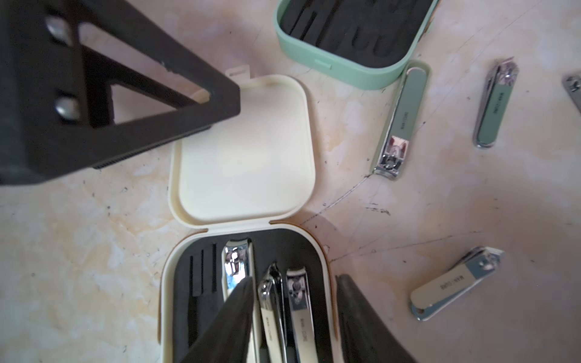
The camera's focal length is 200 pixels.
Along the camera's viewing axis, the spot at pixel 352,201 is 5.6 inches out.
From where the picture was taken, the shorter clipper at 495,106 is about 5.4 inches away.
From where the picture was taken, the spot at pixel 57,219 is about 6.8 inches away.
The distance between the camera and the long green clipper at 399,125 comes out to 5.4 inches.
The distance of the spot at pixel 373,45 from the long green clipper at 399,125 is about 2.4 inches.
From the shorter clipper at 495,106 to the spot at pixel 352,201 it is 4.5 inches.
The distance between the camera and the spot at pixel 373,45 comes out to 5.9 inches.
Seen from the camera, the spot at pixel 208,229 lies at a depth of 5.5 inches.
